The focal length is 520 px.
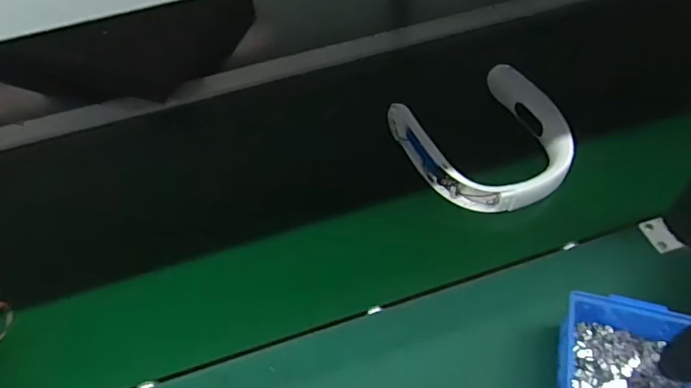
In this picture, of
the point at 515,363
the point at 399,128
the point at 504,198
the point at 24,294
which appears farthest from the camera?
the point at 24,294

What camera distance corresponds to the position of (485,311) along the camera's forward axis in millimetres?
549

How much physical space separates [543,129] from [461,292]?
26.4 cm

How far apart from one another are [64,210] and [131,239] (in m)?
0.115

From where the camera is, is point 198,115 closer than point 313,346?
No

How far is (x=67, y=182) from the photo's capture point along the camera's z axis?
2.818 ft

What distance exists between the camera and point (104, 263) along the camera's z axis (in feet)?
2.866

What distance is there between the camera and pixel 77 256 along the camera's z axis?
866 mm

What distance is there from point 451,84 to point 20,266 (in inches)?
29.19

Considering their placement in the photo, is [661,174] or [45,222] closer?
[661,174]

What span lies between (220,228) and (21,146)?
0.338 metres

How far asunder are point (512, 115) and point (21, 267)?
79.6 cm

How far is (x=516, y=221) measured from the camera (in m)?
0.673

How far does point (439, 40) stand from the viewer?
832mm

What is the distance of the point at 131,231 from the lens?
2.900ft

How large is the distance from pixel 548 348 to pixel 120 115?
0.726 metres

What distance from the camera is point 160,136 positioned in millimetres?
884

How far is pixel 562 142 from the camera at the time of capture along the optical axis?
661 mm

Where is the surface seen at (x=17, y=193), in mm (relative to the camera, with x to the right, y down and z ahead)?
(-529, -1, 846)

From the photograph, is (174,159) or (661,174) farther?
(174,159)

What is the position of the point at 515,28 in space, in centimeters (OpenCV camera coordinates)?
(27.1, -26.4, 83.9)

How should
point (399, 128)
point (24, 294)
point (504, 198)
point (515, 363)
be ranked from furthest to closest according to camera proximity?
point (24, 294) → point (399, 128) → point (504, 198) → point (515, 363)

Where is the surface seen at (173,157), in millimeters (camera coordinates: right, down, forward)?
(-293, -62, 891)
